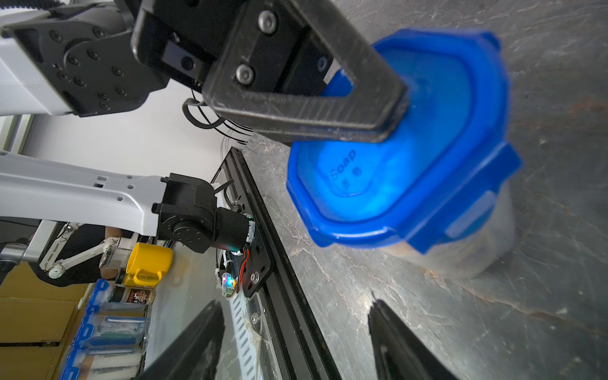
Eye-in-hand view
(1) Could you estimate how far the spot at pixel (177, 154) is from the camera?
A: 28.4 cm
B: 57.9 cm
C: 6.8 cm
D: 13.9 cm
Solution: B
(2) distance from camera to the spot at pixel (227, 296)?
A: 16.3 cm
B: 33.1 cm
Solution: B
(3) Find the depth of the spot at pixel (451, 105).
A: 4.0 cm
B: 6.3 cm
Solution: B
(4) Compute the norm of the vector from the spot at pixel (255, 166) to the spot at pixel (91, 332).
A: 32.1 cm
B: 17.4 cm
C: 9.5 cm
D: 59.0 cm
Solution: D
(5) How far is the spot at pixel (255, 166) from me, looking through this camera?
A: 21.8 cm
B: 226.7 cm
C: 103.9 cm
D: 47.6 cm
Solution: D
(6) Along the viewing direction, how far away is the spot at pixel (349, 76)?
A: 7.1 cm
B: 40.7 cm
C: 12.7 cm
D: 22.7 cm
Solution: A
